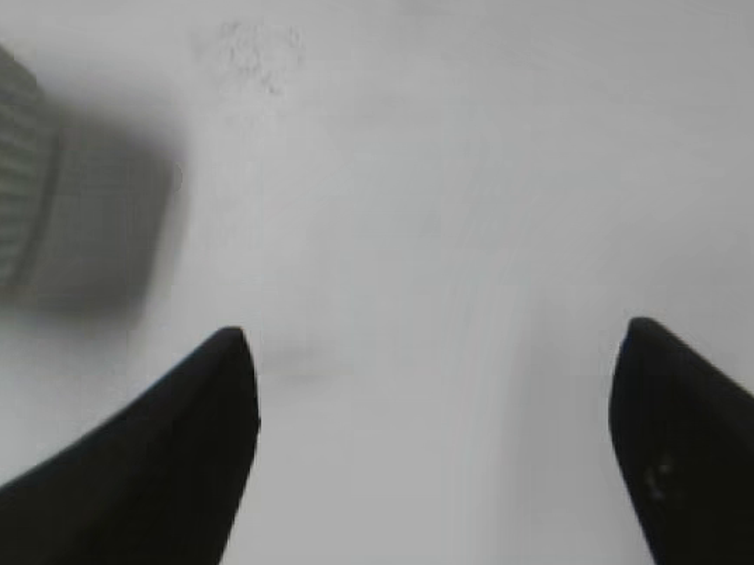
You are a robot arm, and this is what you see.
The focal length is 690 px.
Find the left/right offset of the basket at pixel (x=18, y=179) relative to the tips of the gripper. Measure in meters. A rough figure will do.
0.20 meters left
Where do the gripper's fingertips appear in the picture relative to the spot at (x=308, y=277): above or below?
below
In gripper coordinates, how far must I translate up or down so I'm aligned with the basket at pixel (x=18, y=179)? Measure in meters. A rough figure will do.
0.04 meters down
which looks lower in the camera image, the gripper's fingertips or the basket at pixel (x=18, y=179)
the gripper's fingertips
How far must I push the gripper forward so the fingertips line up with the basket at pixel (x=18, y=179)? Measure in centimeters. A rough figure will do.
22 centimeters
